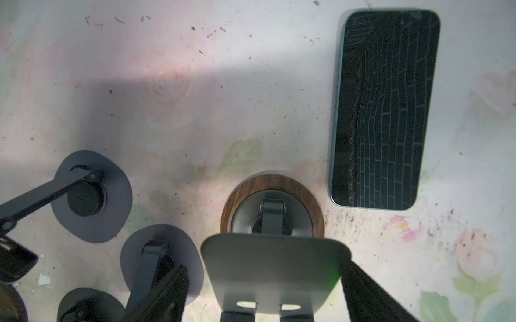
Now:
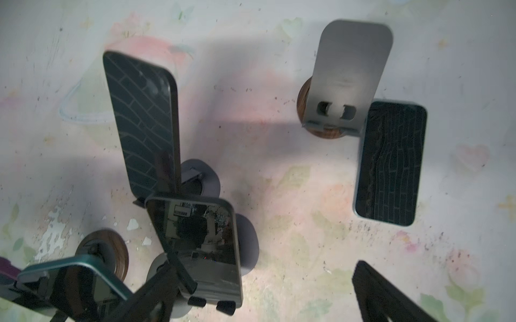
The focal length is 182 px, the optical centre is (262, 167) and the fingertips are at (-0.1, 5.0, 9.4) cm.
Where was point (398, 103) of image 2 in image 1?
[392, 10]
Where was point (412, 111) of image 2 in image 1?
[415, 25]
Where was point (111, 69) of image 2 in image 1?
out of view
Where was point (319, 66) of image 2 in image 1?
out of view
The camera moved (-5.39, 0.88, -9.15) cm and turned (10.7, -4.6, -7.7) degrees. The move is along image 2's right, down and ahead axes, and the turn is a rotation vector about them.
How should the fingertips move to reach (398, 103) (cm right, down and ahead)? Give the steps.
Match in image 1: (392, 10)
Lens distortion: small
With the camera's turn undone = (392, 10) rotated by (-10.7, 4.6, 7.7) degrees = (414, 72)
Shift in y = 72 − 103 = -31 px
Pixels from centre = 72 − 167 = -95 px
Depth = (focal length × move down − pixels from centre × move ahead) / shift = (182 × 0.88 − (-95) × (-9.15)) / (-31) = (160.16 − 869.25) / (-31) = -709.09 / (-31) = 22.9 cm
Right of the camera ≈ 17.2 cm
Down from the camera ≈ -7.7 cm
From the fingertips = (right, down, depth) − fingertips = (17.2, -7.7, 22.9) − (-0.1, 5.0, 9.4) = (17.3, -12.7, 13.5) cm
Between the fingers? no
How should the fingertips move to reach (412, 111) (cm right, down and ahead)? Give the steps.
Match in image 1: (415, 25)
Lens distortion: small
With the camera's turn undone = (415, 25) rotated by (-10.7, 4.6, 7.7) degrees = (438, 86)
Shift in x = 438 − 412 = 26 px
Pixels from centre = 438 − 262 = 176 px
Depth = (focal length × move right − pixels from centre × move ahead) / shift = (182 × (-5.39) − 176 × (-9.15)) / 26 = (-980.98 − (-1610.4)) / 26 = 629.42 / 26 = 24.2 cm
Right of the camera ≈ 20.0 cm
Down from the camera ≈ -7.1 cm
From the fingertips = (right, down, depth) − fingertips = (20.0, -7.1, 24.2) − (-0.1, 5.0, 9.4) = (20.1, -12.1, 14.8) cm
Between the fingers? no
